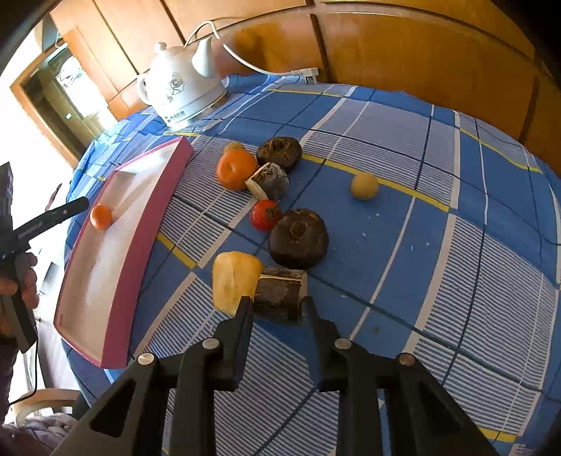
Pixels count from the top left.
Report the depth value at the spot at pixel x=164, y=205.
~0.224 meters
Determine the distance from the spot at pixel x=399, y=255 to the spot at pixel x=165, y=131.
~0.489 meters
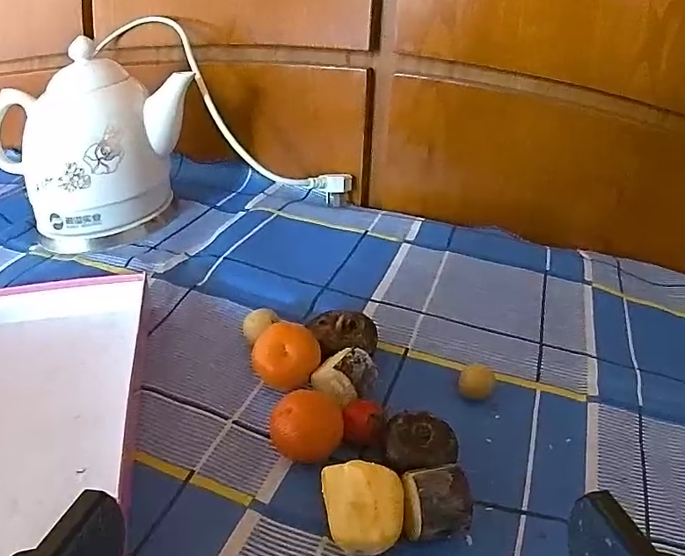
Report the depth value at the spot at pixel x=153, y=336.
~0.366 meters
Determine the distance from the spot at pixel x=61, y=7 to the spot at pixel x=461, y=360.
~0.662 meters
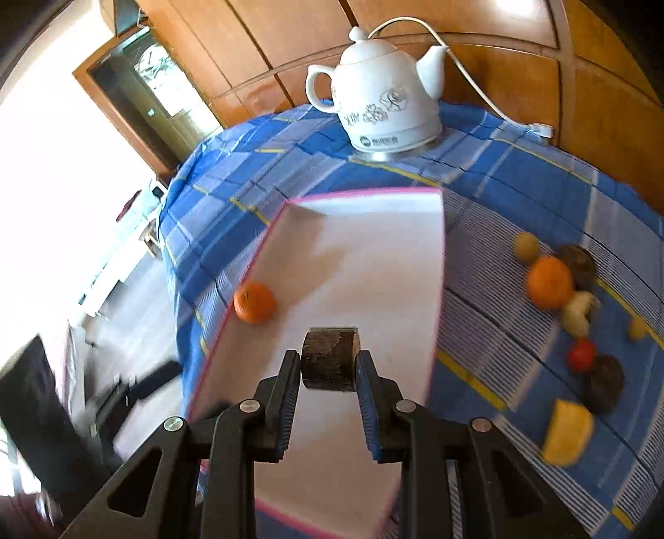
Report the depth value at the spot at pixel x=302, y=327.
~0.229 meters
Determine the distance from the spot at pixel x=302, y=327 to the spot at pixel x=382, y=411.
~0.158 meters
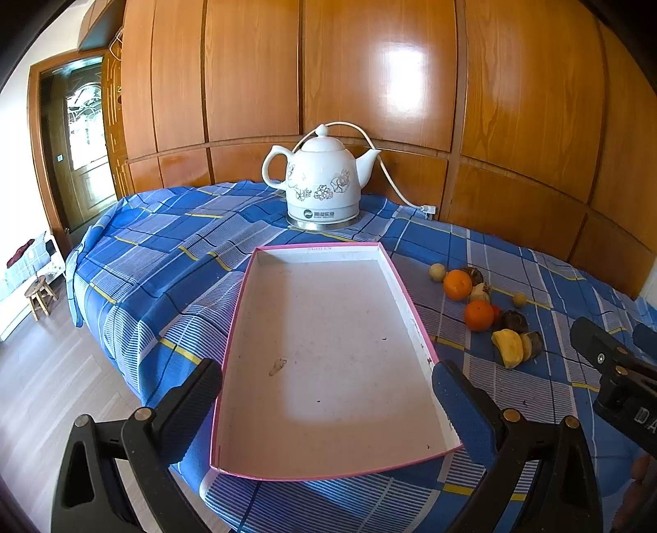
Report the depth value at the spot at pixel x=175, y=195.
~0.703 meters
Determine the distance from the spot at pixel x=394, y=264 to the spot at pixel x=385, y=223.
~0.161 meters
